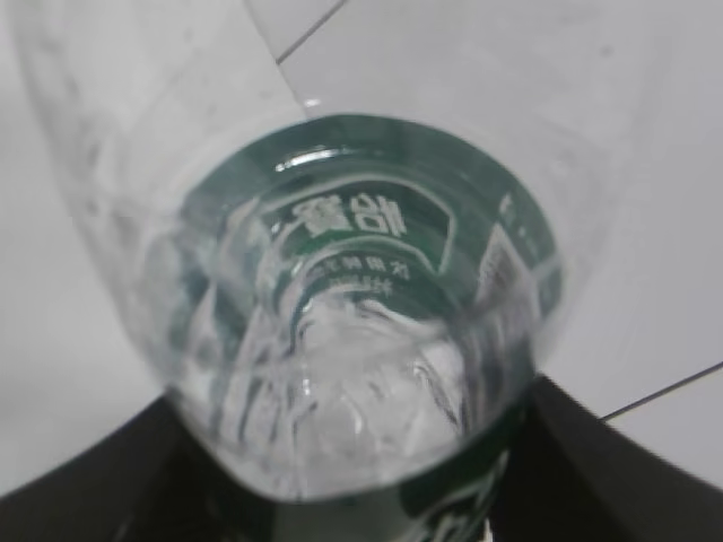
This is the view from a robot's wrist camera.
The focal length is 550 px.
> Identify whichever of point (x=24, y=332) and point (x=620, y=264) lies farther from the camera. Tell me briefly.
Looks like point (x=620, y=264).
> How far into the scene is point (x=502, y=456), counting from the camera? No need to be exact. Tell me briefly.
It's about 0.10m away.
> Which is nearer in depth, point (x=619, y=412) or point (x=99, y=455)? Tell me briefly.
Point (x=99, y=455) is closer.
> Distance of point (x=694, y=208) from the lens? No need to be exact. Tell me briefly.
It's about 0.36m away.
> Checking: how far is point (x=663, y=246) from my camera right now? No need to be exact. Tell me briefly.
Its depth is about 0.37m.
